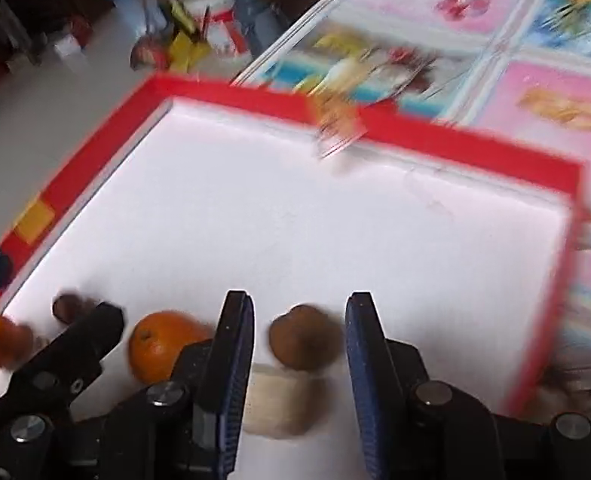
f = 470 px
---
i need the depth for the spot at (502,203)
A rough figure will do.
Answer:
18 cm
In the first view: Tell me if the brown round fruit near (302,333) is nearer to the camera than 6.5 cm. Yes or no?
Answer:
No
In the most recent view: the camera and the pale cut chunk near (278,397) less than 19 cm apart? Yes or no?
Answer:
Yes
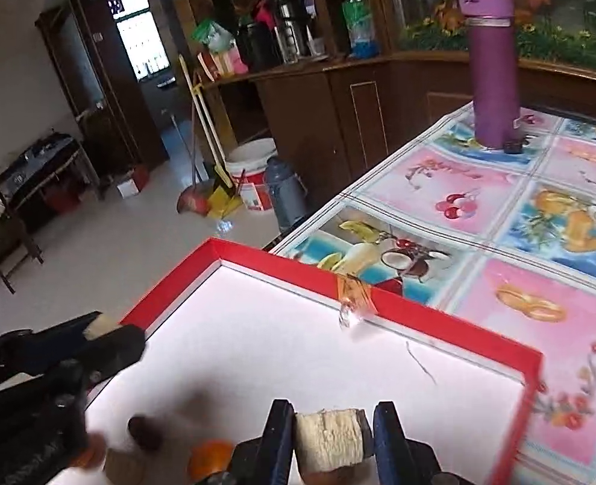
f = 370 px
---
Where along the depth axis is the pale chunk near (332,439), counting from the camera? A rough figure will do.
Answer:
10 cm
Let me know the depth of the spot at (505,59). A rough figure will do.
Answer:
34 cm
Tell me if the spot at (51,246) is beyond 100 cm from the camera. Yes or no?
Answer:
Yes
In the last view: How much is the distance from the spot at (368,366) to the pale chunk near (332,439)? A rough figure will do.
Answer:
11 cm
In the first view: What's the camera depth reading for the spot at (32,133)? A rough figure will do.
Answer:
220 cm
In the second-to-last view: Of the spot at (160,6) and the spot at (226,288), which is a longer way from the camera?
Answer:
The spot at (160,6)
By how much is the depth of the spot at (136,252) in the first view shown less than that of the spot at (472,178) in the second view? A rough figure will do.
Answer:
13 cm
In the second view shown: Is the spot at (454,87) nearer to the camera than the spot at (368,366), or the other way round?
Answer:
The spot at (368,366)
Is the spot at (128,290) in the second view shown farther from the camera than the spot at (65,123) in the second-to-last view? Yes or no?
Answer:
No
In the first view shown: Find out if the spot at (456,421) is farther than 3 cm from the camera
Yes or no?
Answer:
Yes
